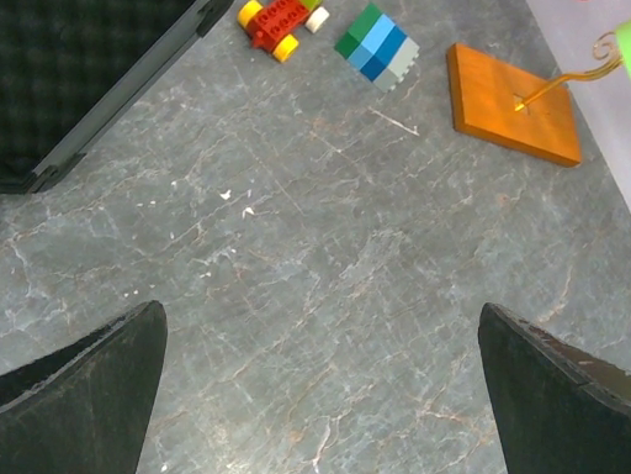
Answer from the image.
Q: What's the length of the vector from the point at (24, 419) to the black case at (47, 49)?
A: ~33.6 cm.
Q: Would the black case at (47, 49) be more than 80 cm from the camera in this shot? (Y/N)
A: N.
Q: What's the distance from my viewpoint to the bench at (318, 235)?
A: ~51.0 cm.
